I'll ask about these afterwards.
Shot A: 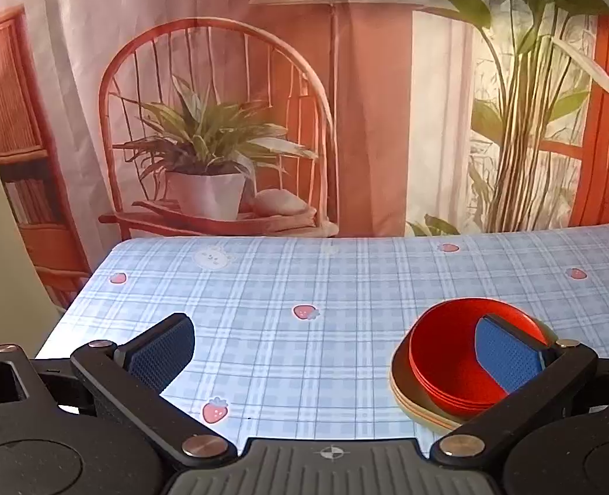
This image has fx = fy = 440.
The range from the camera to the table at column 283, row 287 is 50.3 centimetres.
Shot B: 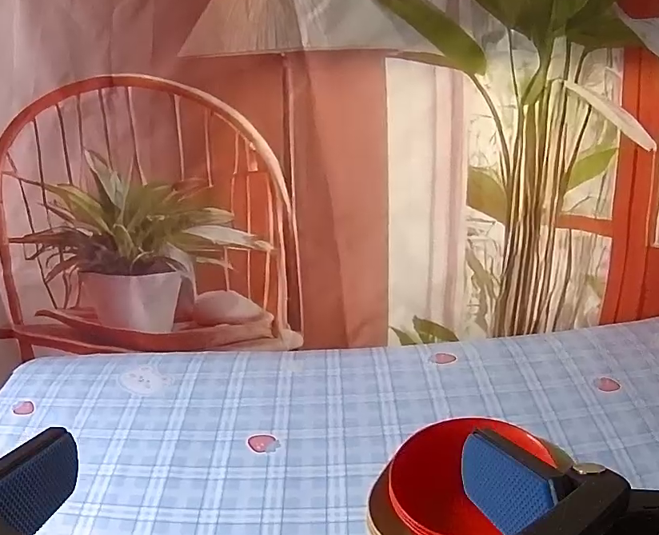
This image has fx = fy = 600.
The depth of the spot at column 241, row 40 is 56.7 centimetres.
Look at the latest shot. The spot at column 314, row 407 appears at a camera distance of 53.5 centimetres.
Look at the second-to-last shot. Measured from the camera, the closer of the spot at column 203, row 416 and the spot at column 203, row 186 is the spot at column 203, row 416.
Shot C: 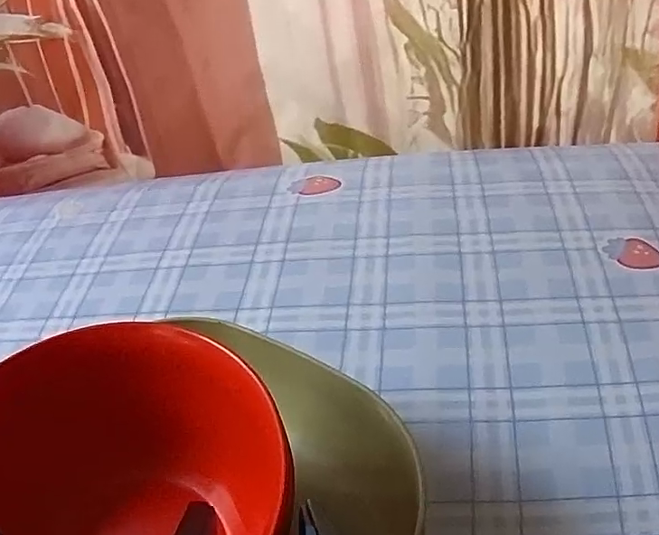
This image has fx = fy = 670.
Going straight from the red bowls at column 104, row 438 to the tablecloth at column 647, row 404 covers 19.5 centimetres.
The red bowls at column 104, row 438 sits 19.8 centimetres from the camera.
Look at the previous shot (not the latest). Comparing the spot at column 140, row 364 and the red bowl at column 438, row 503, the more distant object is the spot at column 140, row 364.
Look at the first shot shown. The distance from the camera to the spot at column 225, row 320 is 46.4 centimetres.
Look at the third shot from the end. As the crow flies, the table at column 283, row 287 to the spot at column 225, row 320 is 7.9 centimetres.
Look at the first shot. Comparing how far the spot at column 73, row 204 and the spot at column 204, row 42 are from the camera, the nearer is the spot at column 204, row 42.
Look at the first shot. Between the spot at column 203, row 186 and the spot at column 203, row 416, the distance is 40.0 centimetres.
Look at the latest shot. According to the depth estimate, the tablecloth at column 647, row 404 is 23.5 centimetres from the camera.
